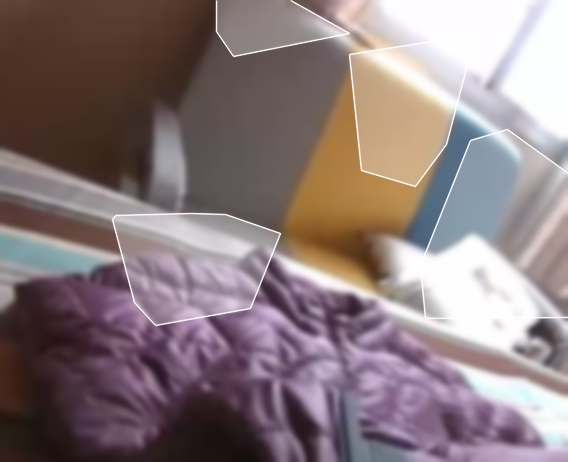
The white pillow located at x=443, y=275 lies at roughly 4 ft from the camera.
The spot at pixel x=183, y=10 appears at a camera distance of 4 ft.
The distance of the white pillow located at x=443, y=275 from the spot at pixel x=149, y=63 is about 3 ft.
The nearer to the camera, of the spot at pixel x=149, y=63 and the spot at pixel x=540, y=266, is the spot at pixel x=149, y=63.
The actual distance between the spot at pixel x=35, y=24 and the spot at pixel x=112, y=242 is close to 4 ft.
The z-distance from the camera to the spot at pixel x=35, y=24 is 4 ft.
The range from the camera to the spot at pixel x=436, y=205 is 5 ft.
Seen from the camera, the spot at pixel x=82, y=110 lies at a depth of 5 ft.
